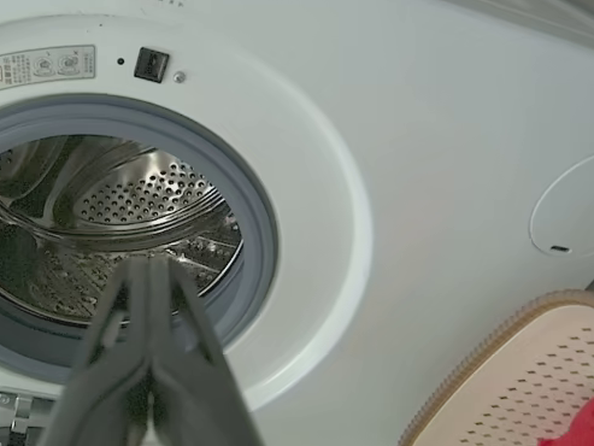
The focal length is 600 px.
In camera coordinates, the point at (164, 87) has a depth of 440 mm.
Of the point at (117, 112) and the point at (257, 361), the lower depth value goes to the point at (117, 112).
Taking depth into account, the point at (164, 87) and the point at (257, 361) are 318 mm apart.
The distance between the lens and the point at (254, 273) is 561 mm.
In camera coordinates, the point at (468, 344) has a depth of 653 mm.
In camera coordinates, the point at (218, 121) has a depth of 467 mm.
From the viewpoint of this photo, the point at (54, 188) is 859 mm away.
